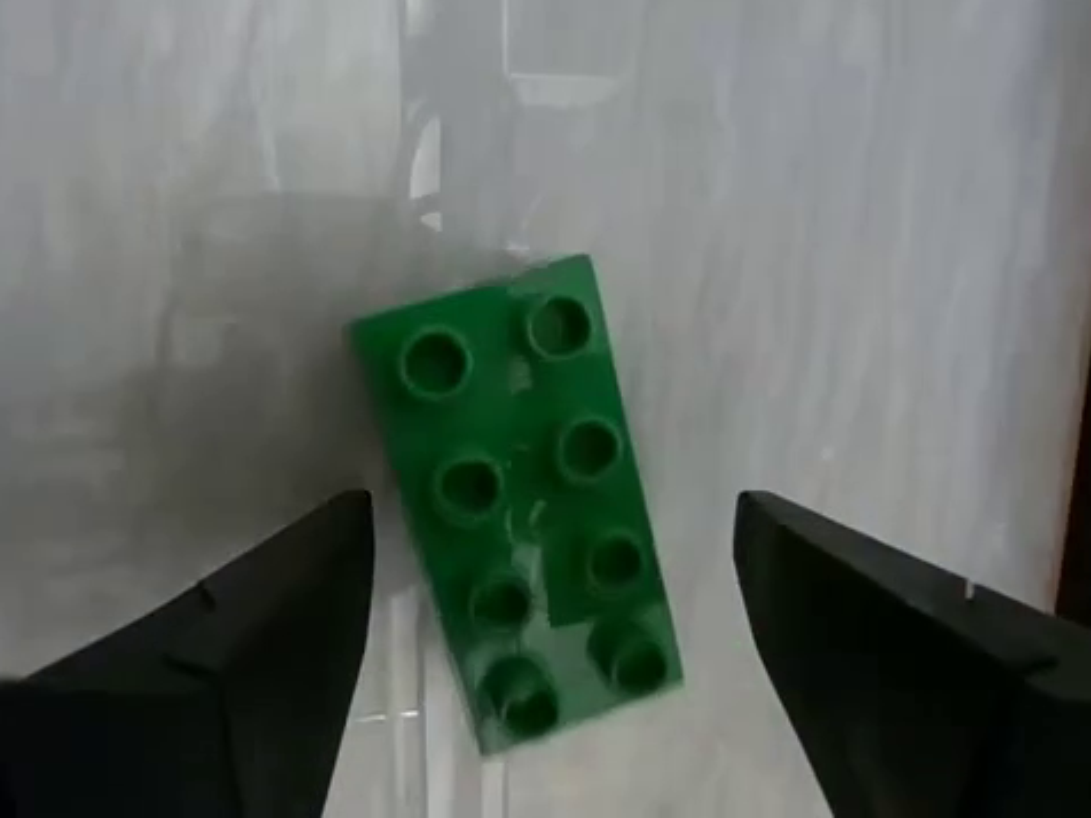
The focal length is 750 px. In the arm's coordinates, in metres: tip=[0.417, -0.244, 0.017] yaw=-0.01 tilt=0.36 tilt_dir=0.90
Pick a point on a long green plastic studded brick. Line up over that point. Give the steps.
Long green plastic studded brick: at (521, 502)
Spot straight below the gripper: (547, 532)
Gap right in the picture ≈ -0.006 m
Gap up in the picture ≈ 0.006 m
Picture right, in the arm's axes = (cos(yaw), sin(yaw)) = (cos(-0.01), sin(-0.01)) = (1.000, -0.010)
Picture up, in the arm's axes = (-sin(yaw), cos(yaw)) = (0.010, 1.000)
Move = gap right · picture right + gap up · picture up = -0.006 · (1.000, -0.010) + 0.006 · (0.010, 1.000) = (-0.006, 0.006) m
Target = tip + move = (0.417, -0.244) + (-0.006, 0.006) = (0.411, -0.238) m
Length of the move = √((-0.006)² + 0.006²) = 0.008 m
Lined up before moving (within 0.02 m)? 0.008 < 0.02, so yes
